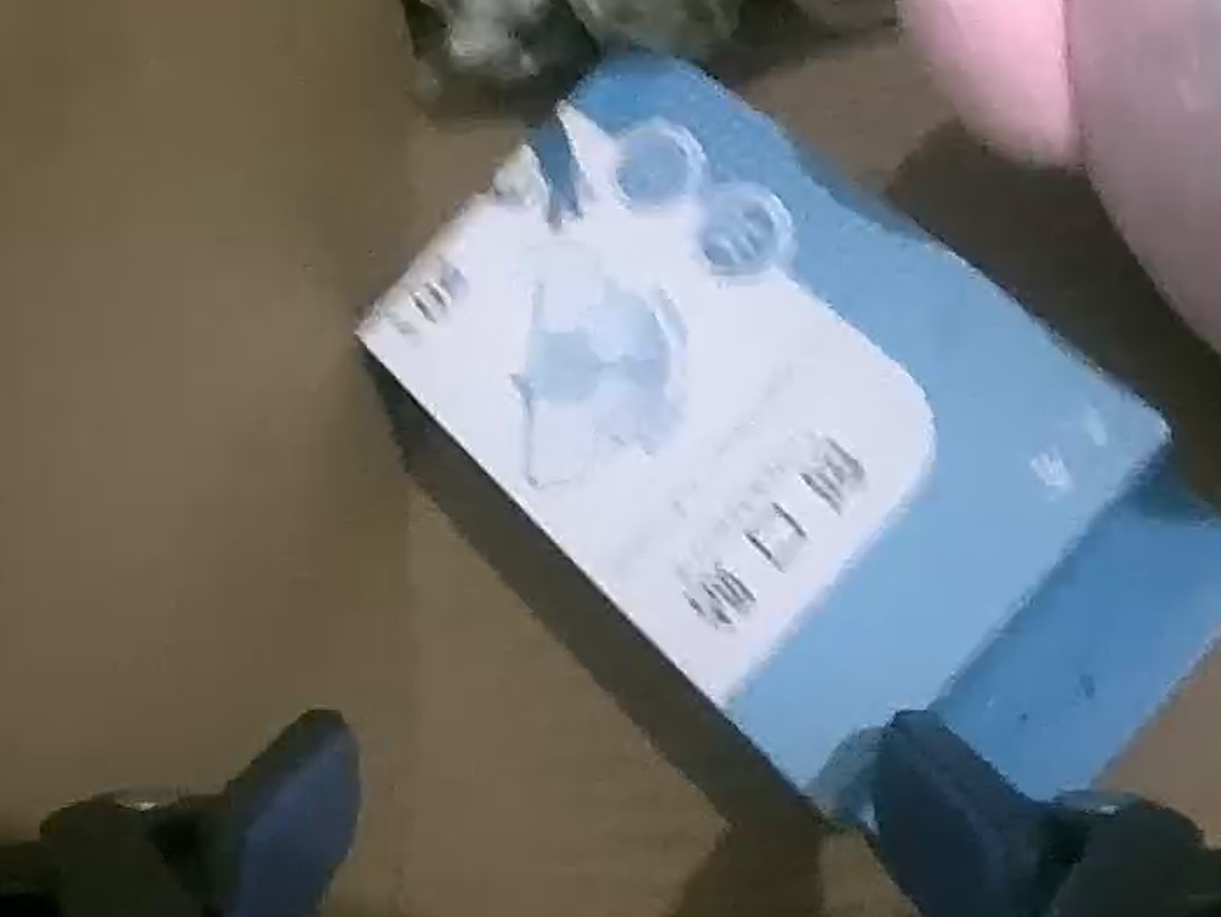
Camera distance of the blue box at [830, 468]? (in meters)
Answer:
It's 0.174 meters away.
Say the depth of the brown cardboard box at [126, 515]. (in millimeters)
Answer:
I'd say 146 millimeters.
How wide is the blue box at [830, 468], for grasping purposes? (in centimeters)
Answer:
Something like 6.7 centimeters.
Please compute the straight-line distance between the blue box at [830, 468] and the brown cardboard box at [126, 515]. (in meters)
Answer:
Just about 0.091 meters.
